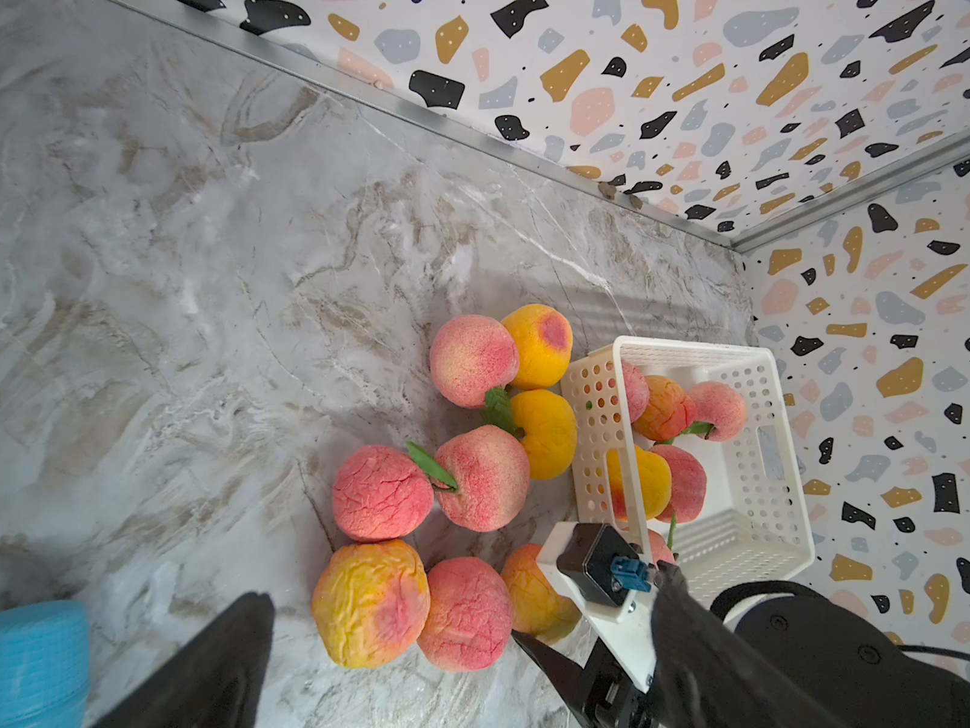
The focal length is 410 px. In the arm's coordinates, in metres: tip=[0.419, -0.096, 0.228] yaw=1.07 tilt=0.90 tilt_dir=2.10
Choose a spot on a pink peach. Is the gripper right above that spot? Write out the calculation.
Pink peach: at (475, 350)
Going straight down, the gripper lands at: (285, 539)
Gap right in the picture: about 0.106 m
Gap up in the picture: about 0.122 m
Picture right, in the arm's axes = (cos(yaw), sin(yaw)) = (cos(1.07), sin(1.07)) = (0.480, 0.877)
Picture up, in the arm's axes = (-sin(yaw), cos(yaw)) = (-0.877, 0.480)
Move = gap right * picture right + gap up * picture up = 0.106 * (0.480, 0.877) + 0.122 * (-0.877, 0.480) = (-0.056, 0.152) m
Target = tip + move = (0.419, -0.096) + (-0.056, 0.152) = (0.363, 0.056) m
Distance to move = sqrt((-0.056)^2 + 0.152^2) = 0.162 m
Lined up (within 0.02 m)? 0.162 >= 0.02, so no
